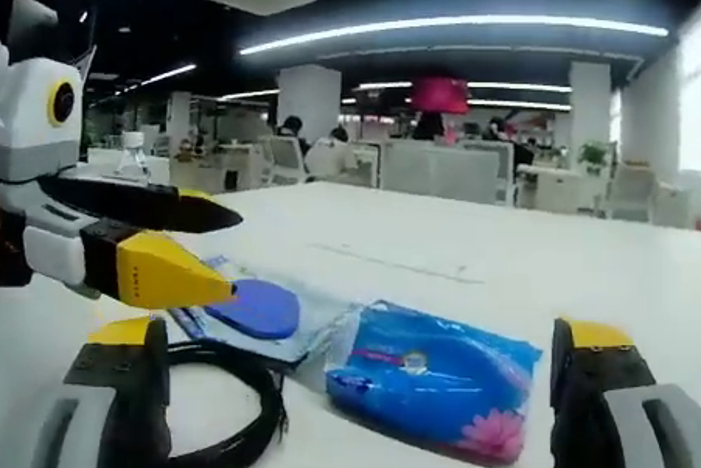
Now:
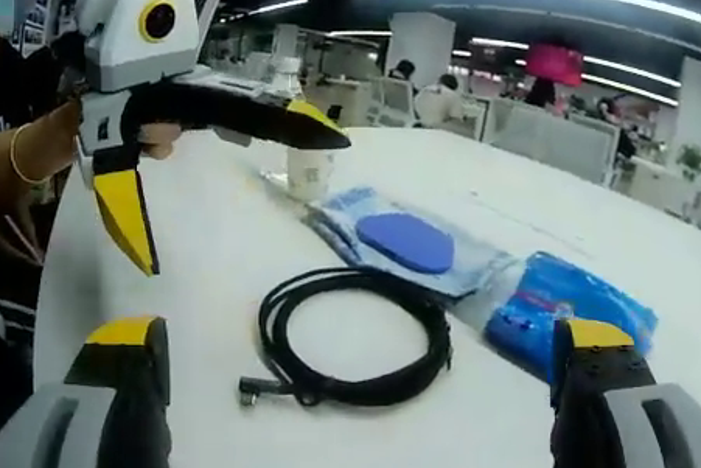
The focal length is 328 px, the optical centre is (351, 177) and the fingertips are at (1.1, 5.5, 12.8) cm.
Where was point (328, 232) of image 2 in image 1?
[174, 306]
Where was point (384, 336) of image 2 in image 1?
[222, 408]
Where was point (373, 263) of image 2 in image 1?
[213, 334]
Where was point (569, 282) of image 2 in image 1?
[411, 330]
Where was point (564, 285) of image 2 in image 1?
[406, 334]
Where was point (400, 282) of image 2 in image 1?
[236, 352]
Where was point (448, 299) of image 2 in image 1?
[286, 365]
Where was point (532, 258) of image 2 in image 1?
[367, 310]
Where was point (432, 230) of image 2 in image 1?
[279, 292]
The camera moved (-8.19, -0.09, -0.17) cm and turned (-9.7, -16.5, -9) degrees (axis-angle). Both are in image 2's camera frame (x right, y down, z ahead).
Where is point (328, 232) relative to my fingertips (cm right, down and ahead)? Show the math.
In image 1: (174, 306)
Lens distortion: too large to triangulate
Estimated depth ≈ 34.2 cm
Right of the camera = (x - centre x) * depth / focal length = (328 - 351) * 34.2 / 328 = -2.4 cm
Down from the camera = (y - centre y) * depth / focal length = (232 - 177) * 34.2 / 328 = 5.7 cm
Offset = (right, down, depth) - fingertips = (-2.4, 5.7, 34.2) - (1.1, 5.5, 12.8) = (-3.5, 0.2, 21.4) cm
Is that point where the fingertips would close? no
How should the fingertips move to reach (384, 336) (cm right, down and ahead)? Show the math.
In image 1: (222, 408)
Lens distortion: too large to triangulate
Estimated depth ≈ 21.5 cm
Right of the camera ≈ 2.4 cm
Down from the camera ≈ 11.5 cm
Offset = (right, down, depth) - fingertips = (2.4, 11.5, 21.5) - (1.1, 5.5, 12.8) = (1.3, 6.0, 8.7) cm
Is that point where the fingertips would close? no
